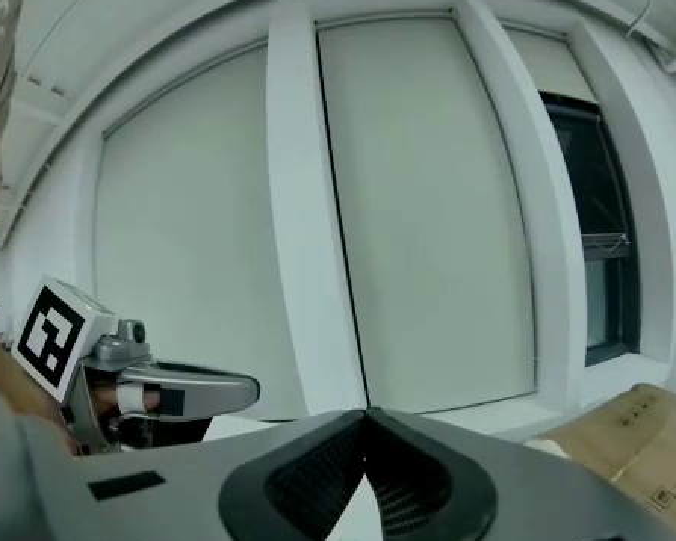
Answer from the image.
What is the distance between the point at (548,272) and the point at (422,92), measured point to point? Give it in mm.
953 millimeters

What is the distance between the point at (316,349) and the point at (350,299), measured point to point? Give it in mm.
237 millimeters

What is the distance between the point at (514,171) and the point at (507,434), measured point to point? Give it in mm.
1082 millimeters

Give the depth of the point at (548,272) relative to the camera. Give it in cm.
66 centimeters

